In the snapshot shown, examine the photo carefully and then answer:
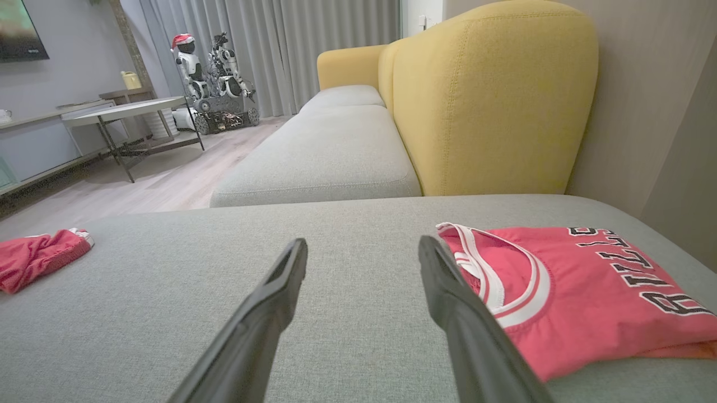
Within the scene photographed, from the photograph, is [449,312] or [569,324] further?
[569,324]

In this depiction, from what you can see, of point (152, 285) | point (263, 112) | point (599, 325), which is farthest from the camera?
point (263, 112)

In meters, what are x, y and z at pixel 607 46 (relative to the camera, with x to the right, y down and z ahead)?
(0.472, -0.338, 0.496)

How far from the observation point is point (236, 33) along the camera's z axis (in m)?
3.279

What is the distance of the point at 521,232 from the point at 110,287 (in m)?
0.525

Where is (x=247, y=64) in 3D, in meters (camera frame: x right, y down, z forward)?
(-1.409, -2.025, 3.454)

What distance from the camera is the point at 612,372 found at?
0.693 ft

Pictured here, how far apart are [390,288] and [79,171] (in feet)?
10.839

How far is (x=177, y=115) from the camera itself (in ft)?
10.605

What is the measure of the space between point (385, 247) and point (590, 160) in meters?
0.517

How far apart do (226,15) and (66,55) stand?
5.559 ft

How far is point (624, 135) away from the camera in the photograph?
0.487 metres

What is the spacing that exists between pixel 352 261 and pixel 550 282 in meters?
0.211

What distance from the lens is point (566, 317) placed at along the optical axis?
234mm

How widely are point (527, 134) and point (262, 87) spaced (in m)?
3.792

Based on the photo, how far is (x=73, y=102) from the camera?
2.327m

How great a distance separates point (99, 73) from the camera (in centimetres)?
259.8

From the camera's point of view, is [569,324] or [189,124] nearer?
[569,324]

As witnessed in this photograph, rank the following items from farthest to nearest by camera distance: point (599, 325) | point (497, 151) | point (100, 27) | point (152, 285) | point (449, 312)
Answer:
point (100, 27), point (497, 151), point (152, 285), point (599, 325), point (449, 312)

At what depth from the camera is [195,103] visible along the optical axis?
307.9 cm

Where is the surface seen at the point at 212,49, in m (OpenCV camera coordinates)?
(-1.672, -1.989, 3.072)

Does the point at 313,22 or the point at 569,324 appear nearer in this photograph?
the point at 569,324

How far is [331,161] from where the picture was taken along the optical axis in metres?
0.762
